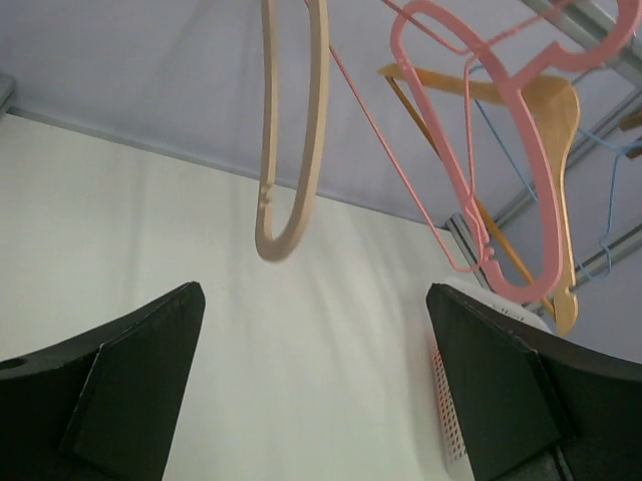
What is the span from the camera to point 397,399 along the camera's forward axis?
0.600 meters

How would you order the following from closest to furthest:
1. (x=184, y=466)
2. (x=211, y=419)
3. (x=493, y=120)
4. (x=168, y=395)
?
(x=168, y=395), (x=184, y=466), (x=211, y=419), (x=493, y=120)

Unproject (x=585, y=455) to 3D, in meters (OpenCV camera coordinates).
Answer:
(0.045, 0.036, 0.067)

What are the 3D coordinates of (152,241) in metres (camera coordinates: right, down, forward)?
(-0.251, -0.005, 0.575)

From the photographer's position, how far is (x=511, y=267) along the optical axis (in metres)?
1.037

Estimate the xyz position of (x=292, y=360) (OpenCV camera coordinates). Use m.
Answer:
(-0.043, 0.165, 0.556)

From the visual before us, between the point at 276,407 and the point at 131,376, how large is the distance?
44.5cm

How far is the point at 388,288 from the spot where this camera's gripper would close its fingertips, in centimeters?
63.6

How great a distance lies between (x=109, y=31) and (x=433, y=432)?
772 millimetres

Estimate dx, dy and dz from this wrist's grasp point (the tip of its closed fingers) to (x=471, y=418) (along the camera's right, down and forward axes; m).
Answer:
(0.045, 0.031, -0.038)

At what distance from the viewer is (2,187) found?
51.7 cm

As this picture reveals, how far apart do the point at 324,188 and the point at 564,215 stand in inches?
22.71

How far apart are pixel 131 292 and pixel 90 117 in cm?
35.1

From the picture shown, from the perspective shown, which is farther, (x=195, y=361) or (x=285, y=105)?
(x=285, y=105)

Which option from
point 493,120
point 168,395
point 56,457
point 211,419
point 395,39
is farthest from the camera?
point 493,120

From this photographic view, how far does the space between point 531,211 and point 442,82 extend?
0.657m

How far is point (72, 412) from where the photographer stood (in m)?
0.070

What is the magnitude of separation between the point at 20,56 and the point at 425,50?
644 millimetres

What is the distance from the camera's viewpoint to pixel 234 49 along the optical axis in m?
0.624

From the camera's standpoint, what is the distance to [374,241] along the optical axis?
33.45 inches

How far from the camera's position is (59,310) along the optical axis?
0.451m

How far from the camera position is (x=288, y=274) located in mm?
663

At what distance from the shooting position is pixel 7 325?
41.6 centimetres

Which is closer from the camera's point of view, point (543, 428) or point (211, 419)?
point (543, 428)

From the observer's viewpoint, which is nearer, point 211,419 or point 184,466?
point 184,466

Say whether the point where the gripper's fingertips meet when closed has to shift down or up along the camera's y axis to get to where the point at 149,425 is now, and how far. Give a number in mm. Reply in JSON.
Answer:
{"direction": "down", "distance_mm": 29}

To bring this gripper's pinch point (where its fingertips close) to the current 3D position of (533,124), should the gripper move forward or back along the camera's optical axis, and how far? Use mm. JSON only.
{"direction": "forward", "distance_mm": 242}
